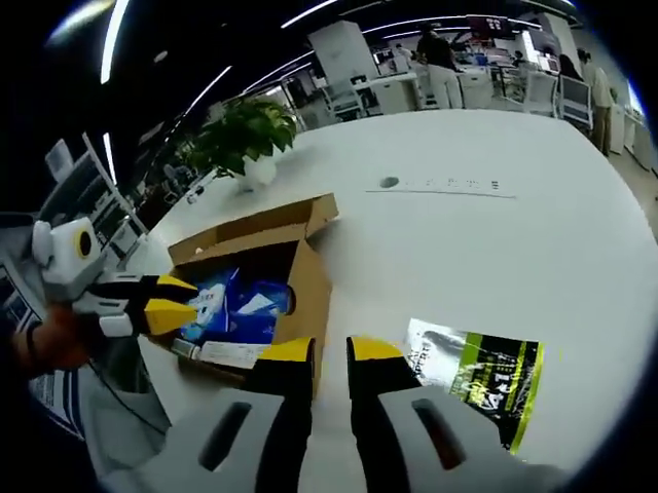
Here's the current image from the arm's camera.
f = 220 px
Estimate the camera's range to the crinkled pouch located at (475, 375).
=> roughly 0.142 m
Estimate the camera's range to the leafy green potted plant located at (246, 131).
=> roughly 0.523 m
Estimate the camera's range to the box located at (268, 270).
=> roughly 0.272 m
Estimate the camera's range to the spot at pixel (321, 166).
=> roughly 0.603 m
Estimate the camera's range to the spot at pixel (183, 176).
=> roughly 4.696 m
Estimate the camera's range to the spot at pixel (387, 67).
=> roughly 3.654 m
